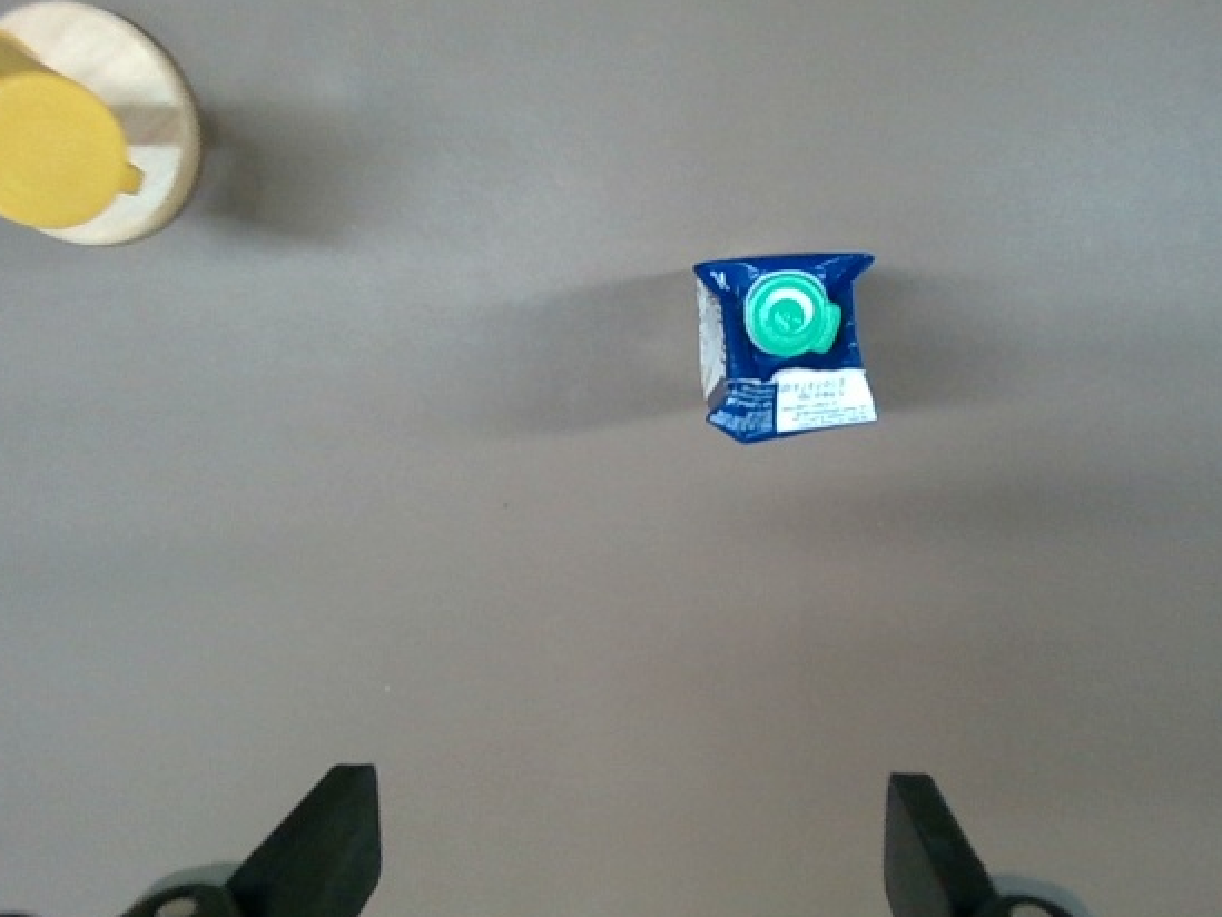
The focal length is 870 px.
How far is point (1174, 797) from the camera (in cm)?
60.2
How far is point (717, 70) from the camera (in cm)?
49.1
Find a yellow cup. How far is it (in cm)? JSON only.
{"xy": [50, 168], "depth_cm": 37.2}
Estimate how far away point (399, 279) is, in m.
0.522
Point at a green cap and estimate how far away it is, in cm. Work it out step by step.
Pixel: (793, 319)
Edge pixels: (747, 321), (834, 305)
Span in pixels = √((834 − 747)² + (321 − 305)²) = 88 px
True span ≈ 3.5 cm
Distance from the camera = focal length × true span / span in pixels = 870 × 3.5 / 88 = 34.6 cm
